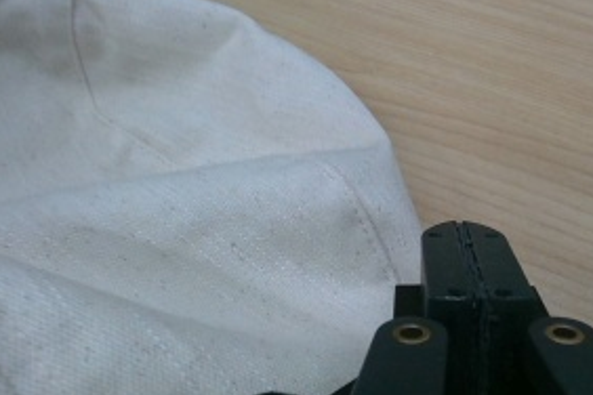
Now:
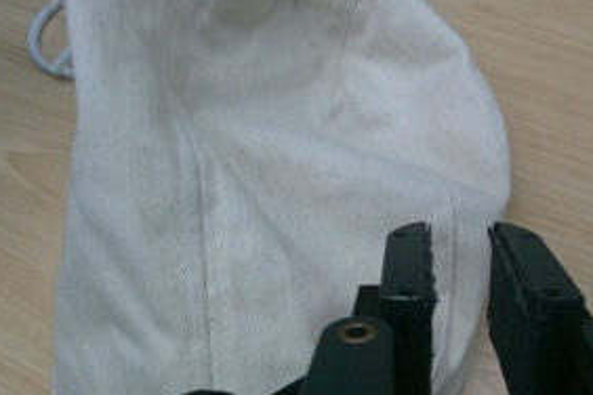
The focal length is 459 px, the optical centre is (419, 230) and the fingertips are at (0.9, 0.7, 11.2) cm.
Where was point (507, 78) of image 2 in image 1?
[504, 67]
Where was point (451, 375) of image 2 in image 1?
out of view
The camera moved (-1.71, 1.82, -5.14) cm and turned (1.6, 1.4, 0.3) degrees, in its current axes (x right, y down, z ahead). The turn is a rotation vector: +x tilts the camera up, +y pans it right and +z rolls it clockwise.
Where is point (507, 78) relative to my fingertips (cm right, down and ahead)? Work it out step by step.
In image 1: (504, 67)
Lens distortion: small
With the camera's turn undone = (504, 67) rotated by (-1.6, -1.4, -0.3) degrees = (491, 82)
Parallax in x = 491 − 507 = -16 px
Pixels from centre = 491 − 419 = 72 px
Depth = (focal length × move right − pixels from centre × move ahead) / parallax = (459 × (-1.71) − 72 × (-5.14)) / (-16) = (-784.89 − (-370.08)) / (-16) = -414.81 / (-16) = 25.9 cm
Right of the camera = (x − centre x) × depth / focal length = (507 − 419) × 25.9 / 459 = 5.0 cm
Down from the camera = (y − centre y) × depth / focal length = (78 − 230) × 25.9 / 459 = -8.6 cm
Offset = (right, down, depth) − fingertips = (5.0, -8.6, 25.9) − (0.9, 0.7, 11.2) = (4.1, -9.3, 14.7) cm
Would the fingertips close on that exact spot? no
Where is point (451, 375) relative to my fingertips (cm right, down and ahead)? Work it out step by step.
In image 1: out of view, so can't triangulate
Depth ≈ 15.6 cm
Right of the camera = (x − centre x) × depth / focal length = (451 − 419) × 15.6 / 459 = 1.1 cm
Down from the camera = (y − centre y) × depth / focal length = (375 − 230) × 15.6 / 459 = 4.9 cm
Offset = (right, down, depth) − fingertips = (1.1, 4.9, 15.6) − (0.9, 0.7, 11.2) = (0.2, 4.2, 4.4) cm
Would the fingertips close on that exact spot? no
